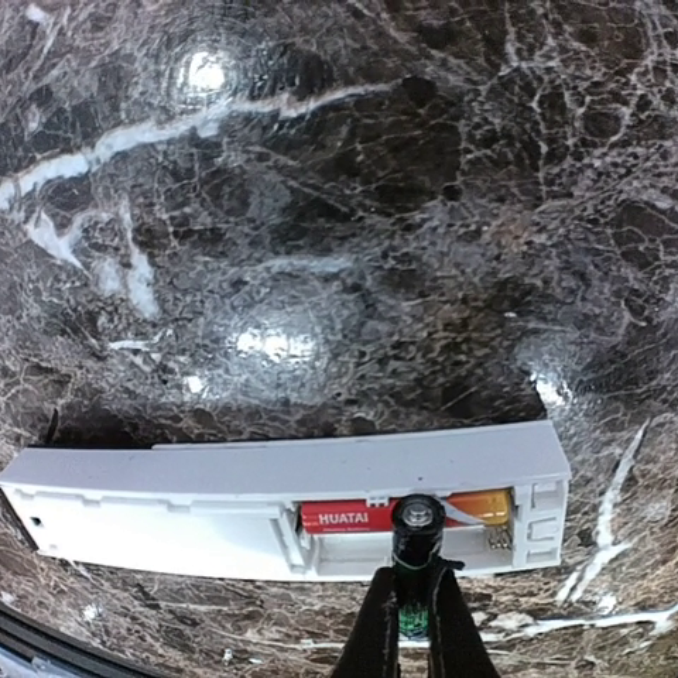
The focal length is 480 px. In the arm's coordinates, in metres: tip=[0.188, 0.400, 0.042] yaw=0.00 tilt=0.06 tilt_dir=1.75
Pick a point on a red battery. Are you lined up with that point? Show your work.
Red battery: at (488, 507)
Going straight down, the gripper lands at: (412, 585)
Offset right in the picture ~ 0.015 m
Offset up in the picture ~ 0.017 m
Picture right, in the arm's axes = (cos(yaw), sin(yaw)) = (cos(0.00), sin(0.00)) = (1.000, 0.000)
Picture up, in the arm's axes = (-sin(yaw), cos(yaw)) = (0.000, 1.000)
Move = offset right * picture right + offset up * picture up = 0.015 * (1.000, 0.000) + 0.017 * (0.000, 1.000) = (0.015, 0.017) m
Goal = tip + move = (0.188, 0.400) + (0.015, 0.017) = (0.203, 0.417) m
Distance to move = sqrt(0.015**2 + 0.017**2) = 0.023 m
Lined up (within 0.02 m)? 0.023 >= 0.02, so no
